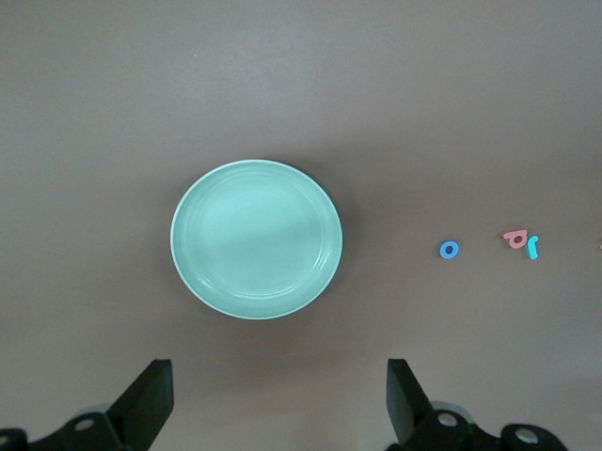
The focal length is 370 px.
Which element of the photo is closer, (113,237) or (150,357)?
(113,237)

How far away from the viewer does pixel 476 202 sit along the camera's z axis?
17.96 inches

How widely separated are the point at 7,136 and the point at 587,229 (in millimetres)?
709

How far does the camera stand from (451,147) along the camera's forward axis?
431mm

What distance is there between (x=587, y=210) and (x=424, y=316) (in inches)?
9.92

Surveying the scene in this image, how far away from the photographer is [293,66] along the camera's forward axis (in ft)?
1.276

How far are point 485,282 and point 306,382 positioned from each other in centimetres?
28.6

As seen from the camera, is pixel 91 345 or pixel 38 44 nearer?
pixel 38 44

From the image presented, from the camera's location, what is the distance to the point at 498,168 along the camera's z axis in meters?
0.444

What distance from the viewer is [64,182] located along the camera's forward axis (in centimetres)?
40.6

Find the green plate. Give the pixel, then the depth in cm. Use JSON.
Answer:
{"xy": [256, 240], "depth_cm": 44.2}

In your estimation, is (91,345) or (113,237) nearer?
(113,237)

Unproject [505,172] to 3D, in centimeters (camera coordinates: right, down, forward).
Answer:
(24.9, -7.1, 44.7)

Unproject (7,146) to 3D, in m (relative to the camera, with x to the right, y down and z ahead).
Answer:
(-0.319, -0.090, 0.389)

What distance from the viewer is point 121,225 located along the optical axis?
0.427 meters

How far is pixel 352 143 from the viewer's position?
0.420 meters

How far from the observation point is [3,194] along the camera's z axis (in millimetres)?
404

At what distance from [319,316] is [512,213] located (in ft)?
0.927
